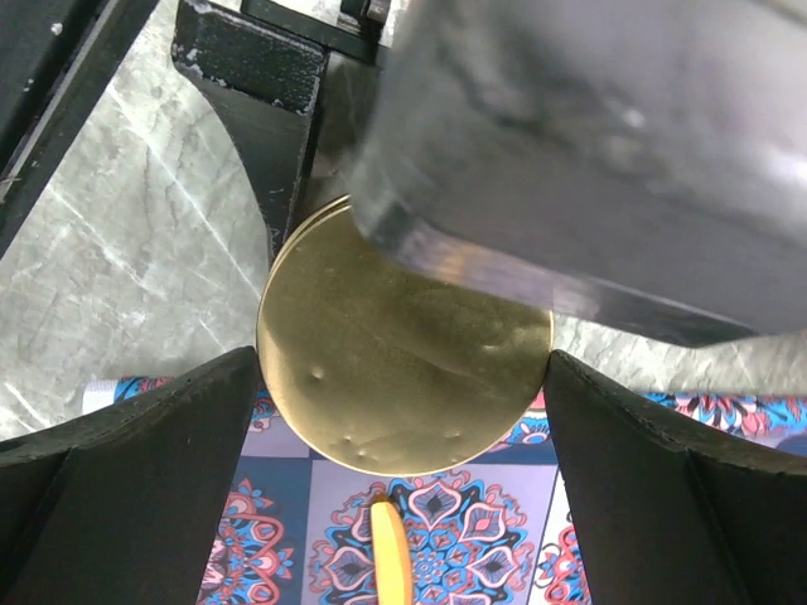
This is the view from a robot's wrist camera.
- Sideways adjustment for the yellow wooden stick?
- 0.5 centimetres to the left.
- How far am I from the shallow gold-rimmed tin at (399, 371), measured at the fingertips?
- Around 1.4 centimetres.
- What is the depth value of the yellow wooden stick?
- Around 22.6 centimetres.
